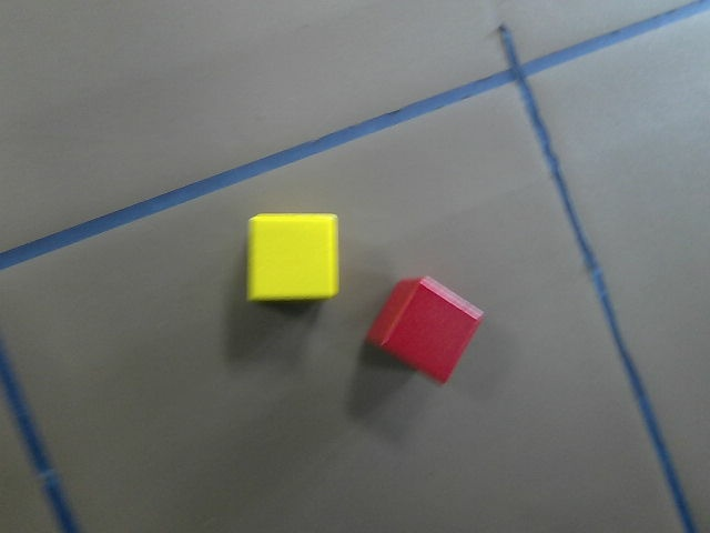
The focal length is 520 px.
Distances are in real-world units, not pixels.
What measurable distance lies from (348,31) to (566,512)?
38.6 cm

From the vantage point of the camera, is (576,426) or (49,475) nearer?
(49,475)

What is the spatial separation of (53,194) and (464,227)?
27.7 cm

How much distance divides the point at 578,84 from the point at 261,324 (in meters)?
0.30

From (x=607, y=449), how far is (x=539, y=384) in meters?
0.07

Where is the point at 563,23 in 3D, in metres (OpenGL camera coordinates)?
(0.162, 0.192, -0.403)

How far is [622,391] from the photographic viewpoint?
39.6cm

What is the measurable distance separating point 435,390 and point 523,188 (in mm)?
164

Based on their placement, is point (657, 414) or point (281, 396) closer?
point (281, 396)

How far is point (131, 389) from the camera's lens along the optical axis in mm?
330

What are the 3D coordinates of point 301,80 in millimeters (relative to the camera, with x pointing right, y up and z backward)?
(-38, 132, -361)

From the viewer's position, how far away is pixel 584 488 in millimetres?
386

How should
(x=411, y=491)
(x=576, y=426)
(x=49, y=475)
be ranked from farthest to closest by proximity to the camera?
(x=576, y=426) > (x=411, y=491) > (x=49, y=475)

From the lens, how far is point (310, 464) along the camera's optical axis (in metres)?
0.35

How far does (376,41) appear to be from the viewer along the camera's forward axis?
1.224 ft

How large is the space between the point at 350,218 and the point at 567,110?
193 mm

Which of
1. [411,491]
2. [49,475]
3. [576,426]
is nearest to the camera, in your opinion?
[49,475]

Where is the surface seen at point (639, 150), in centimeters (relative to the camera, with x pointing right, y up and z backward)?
(22.6, 9.5, -41.0)

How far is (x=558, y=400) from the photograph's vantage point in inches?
15.18

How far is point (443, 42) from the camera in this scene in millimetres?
383

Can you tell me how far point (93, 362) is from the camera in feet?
1.07

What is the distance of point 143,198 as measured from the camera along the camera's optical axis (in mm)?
337

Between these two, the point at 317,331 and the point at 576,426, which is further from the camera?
the point at 576,426
